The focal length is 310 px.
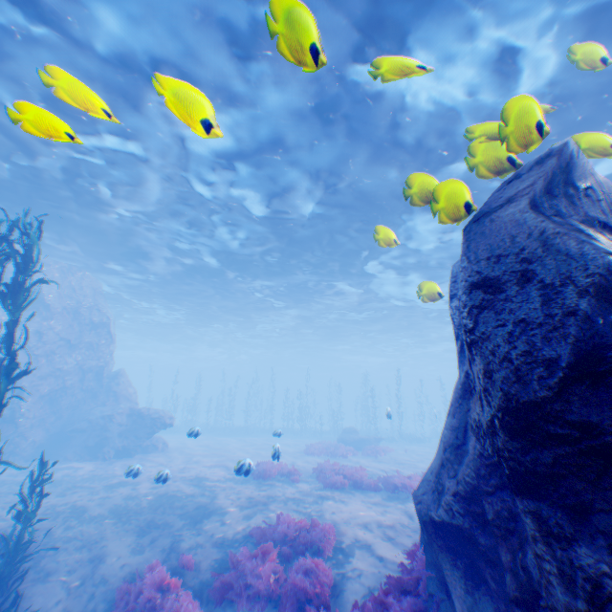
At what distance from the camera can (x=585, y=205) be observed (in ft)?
11.3

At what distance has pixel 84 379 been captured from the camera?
2156 centimetres

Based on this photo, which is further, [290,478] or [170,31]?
[290,478]

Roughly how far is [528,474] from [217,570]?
8561 mm

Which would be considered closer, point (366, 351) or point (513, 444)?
point (513, 444)

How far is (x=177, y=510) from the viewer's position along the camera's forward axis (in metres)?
10.9

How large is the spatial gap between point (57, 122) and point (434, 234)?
17.4 meters

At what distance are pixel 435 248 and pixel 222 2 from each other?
50.4 feet

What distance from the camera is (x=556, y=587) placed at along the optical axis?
2297mm

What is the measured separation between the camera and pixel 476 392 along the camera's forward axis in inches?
140

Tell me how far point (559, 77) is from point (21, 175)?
20.4 meters

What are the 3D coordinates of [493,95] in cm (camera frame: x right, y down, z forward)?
(581, -652, 946)

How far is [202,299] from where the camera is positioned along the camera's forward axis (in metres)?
29.0

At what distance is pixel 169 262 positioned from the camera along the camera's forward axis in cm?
2144

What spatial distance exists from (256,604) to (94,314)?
2233 cm

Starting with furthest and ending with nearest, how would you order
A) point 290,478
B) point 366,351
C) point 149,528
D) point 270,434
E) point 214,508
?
point 366,351
point 270,434
point 290,478
point 214,508
point 149,528

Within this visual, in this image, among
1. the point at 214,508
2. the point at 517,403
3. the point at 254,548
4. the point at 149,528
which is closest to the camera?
the point at 517,403

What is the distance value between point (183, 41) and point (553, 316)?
10.7 m

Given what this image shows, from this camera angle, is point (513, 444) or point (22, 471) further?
point (22, 471)

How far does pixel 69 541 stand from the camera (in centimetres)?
893

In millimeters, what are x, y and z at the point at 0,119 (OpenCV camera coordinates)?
(-10718, -6558, 10734)

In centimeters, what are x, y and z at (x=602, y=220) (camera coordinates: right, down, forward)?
(329, -95, 339)

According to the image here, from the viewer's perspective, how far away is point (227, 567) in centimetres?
798
